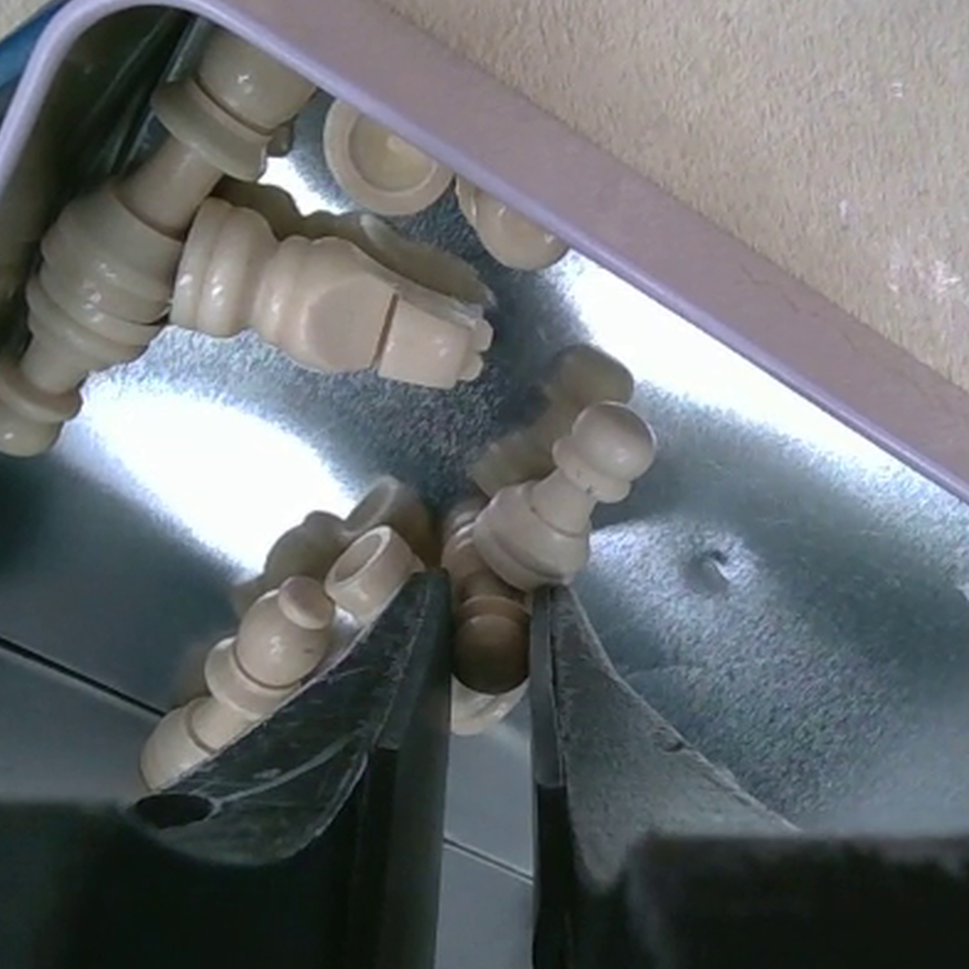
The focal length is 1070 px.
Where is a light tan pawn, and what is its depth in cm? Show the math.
Location: (590, 380)
Edges: (476, 482), (613, 358)
Span in pixels = sqrt((613 - 476)^2 + (482 - 358)^2) = 185 px
Physical span: about 2.7 cm
Depth = focal length * physical span / span in pixels = 1070 * 2.7 / 185 = 15.6 cm
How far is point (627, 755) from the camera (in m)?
0.08
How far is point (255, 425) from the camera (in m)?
0.15
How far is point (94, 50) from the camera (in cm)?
9.4
